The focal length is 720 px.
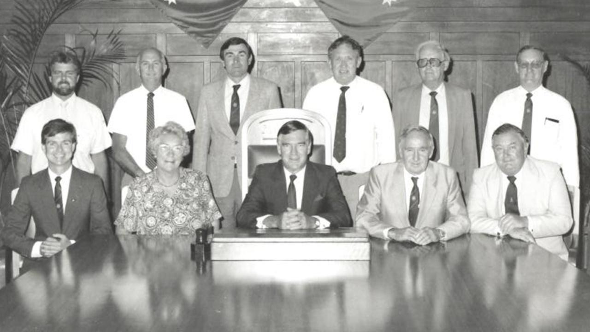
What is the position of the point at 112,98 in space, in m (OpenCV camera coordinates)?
(-1.60, -0.59, 6.27)

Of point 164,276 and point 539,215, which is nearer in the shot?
point 164,276

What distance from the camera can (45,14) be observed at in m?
5.95

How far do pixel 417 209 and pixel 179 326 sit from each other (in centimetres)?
203

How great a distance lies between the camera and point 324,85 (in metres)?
4.90

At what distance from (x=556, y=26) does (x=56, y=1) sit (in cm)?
408

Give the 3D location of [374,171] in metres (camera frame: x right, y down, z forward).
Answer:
(0.42, 0.03, 3.77)

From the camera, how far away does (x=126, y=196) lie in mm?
3744

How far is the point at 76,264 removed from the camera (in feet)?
8.77

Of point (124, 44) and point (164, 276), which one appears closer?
point (164, 276)

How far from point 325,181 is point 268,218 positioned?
462 mm

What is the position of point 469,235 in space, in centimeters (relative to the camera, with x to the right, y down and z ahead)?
(81, 32, 332)

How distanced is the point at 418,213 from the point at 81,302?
2004mm

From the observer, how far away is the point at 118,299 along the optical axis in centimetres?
214

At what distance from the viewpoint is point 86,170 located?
4.82m

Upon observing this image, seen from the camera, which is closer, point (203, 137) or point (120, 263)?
point (120, 263)

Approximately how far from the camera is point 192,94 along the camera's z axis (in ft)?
20.6

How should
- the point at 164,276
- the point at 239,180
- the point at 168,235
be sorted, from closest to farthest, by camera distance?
1. the point at 164,276
2. the point at 168,235
3. the point at 239,180

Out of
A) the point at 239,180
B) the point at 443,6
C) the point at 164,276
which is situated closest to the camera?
the point at 164,276

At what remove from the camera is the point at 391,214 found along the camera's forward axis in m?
3.68

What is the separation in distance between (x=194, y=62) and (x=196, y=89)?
9.2 inches

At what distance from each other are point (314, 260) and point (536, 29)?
4.24m

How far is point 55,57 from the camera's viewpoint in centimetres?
479
